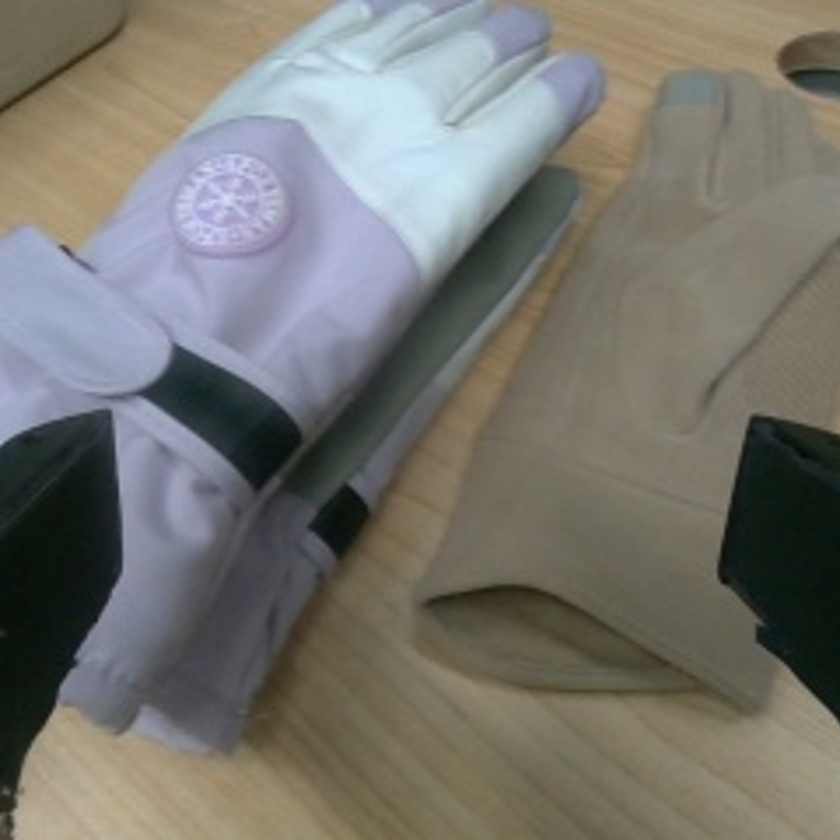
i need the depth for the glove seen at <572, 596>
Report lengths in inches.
About 7.0 in.
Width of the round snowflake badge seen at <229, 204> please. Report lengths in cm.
Somewhere near 2.8 cm.
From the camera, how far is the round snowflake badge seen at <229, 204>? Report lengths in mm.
Maybe 182 mm.
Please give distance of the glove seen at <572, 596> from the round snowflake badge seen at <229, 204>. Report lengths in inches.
Roughly 4.8 in.
